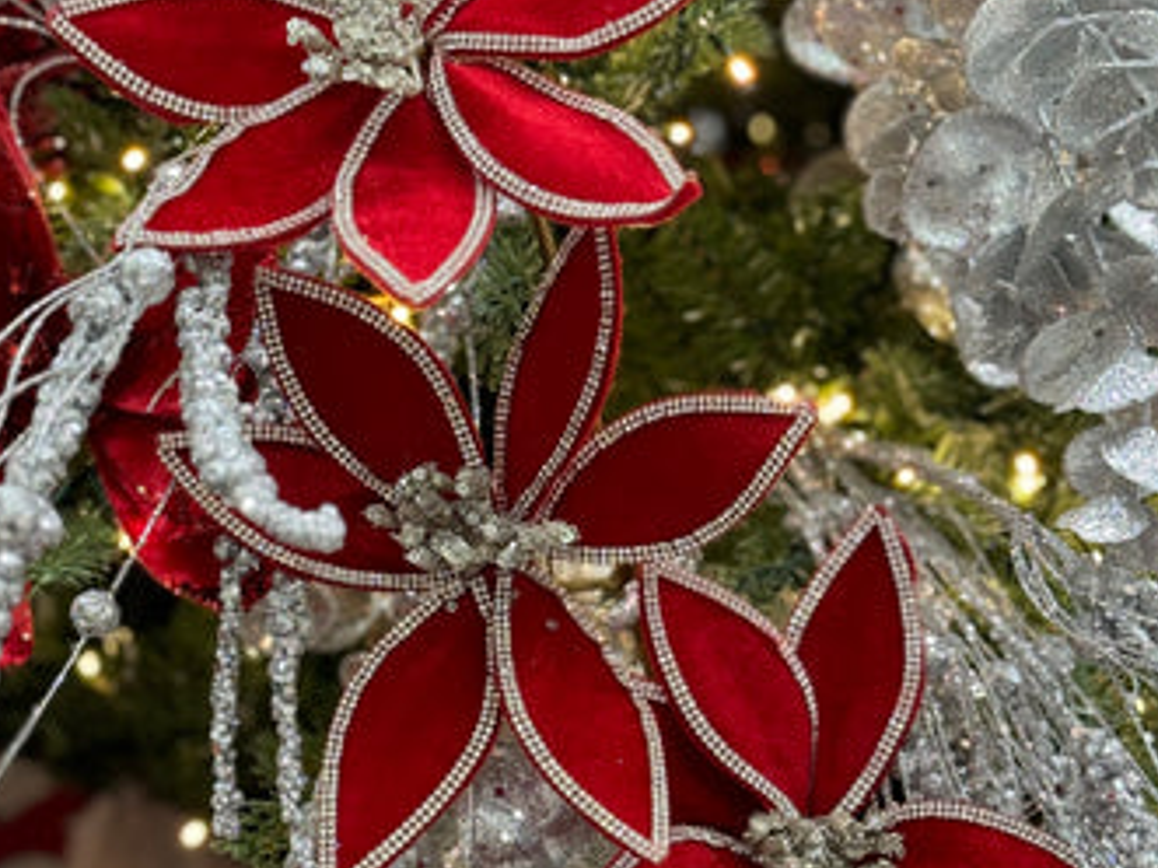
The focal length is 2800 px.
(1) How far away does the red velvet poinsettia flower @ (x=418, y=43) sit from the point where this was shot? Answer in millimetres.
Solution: 825
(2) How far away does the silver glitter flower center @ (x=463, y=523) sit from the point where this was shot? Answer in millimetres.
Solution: 845
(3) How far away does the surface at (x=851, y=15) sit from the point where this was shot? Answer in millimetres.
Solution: 981
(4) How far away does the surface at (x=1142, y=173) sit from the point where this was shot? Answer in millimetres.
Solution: 887
